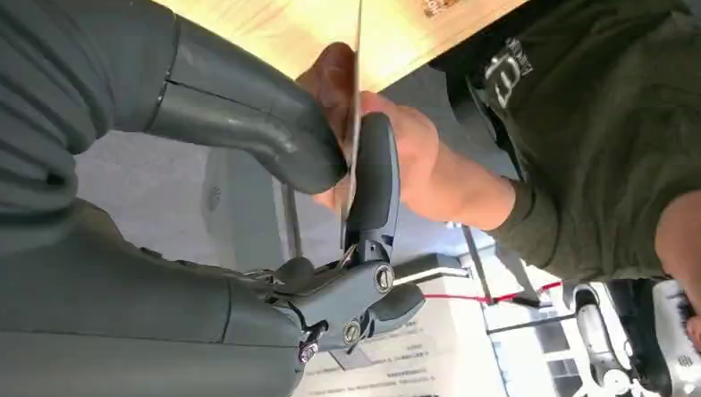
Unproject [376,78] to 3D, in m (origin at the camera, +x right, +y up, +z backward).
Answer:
(0.041, 0.188, -0.602)

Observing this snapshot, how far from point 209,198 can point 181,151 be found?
28.37 inches

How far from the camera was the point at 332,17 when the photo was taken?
1.521ft

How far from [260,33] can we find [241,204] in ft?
3.140

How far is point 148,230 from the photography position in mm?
2773

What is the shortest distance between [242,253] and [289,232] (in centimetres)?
57.2

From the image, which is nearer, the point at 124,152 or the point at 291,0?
the point at 291,0

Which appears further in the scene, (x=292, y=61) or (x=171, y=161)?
(x=171, y=161)

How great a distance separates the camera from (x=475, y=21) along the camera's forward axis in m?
0.554

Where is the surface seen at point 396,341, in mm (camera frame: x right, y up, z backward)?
(592, -1846, -5022)

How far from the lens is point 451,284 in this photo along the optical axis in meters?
5.158

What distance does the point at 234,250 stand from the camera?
1.252 metres

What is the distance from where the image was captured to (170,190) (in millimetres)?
2317

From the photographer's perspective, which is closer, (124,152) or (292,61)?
(292,61)

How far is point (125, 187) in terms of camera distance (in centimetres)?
217.2

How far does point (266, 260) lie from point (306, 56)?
93.8cm

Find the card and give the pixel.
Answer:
[357,77]

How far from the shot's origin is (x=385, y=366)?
5019 mm
